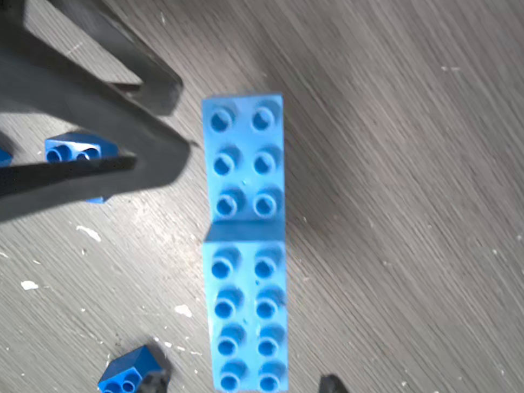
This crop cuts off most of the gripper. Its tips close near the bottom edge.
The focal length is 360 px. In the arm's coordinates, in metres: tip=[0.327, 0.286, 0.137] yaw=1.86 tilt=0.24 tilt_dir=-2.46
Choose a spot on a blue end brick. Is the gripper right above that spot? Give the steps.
Blue end brick: pixel (245, 243)
Going straight down, the gripper lands at: (272, 302)
Error right in the picture ≈ -0.010 m
Error up in the picture ≈ 0.021 m
Picture right, in the arm's axes = (cos(yaw), sin(yaw)) = (cos(1.86), sin(1.86)) = (-0.285, 0.958)
Picture up, in the arm's axes = (-sin(yaw), cos(yaw)) = (-0.958, -0.285)
Move = error right × picture right + error up × picture up = -0.010 × (-0.285, 0.958) + 0.021 × (-0.958, -0.285) = (-0.017, -0.016) m
Target = tip + move = (0.327, 0.286) + (-0.017, -0.016) = (0.310, 0.270) m
Length of the move = √((-0.017)² + (-0.016)²) = 0.023 m
Lined up (within 0.02 m)? 0.023 ≥ 0.02, so no
